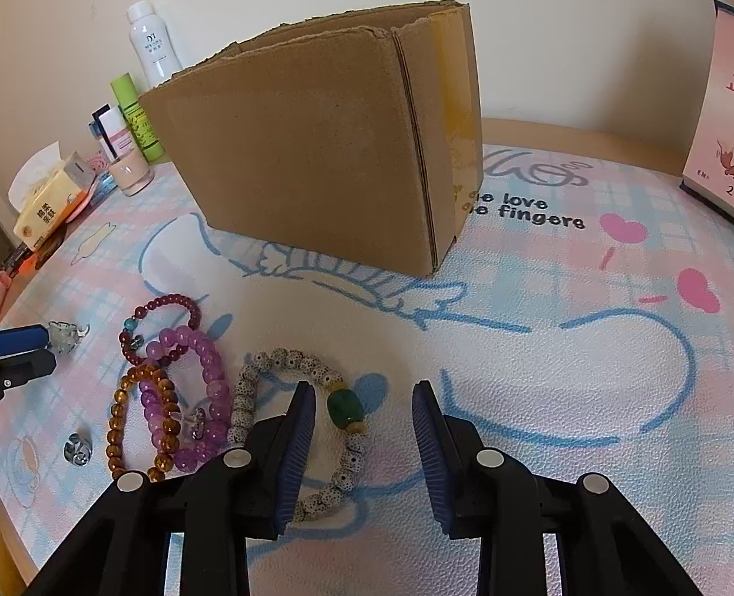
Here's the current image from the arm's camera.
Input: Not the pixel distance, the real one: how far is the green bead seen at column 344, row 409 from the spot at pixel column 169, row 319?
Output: 13.1cm.
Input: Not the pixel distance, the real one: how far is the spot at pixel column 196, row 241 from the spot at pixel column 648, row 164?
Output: 36.2cm.
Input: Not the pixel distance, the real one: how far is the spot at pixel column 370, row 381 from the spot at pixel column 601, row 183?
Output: 20.2cm.
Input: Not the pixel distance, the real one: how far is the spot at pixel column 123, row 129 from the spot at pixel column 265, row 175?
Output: 41.7cm.
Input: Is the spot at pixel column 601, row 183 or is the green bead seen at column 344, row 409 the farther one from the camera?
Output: The spot at pixel column 601, row 183.
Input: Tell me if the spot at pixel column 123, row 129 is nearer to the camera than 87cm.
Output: Yes.
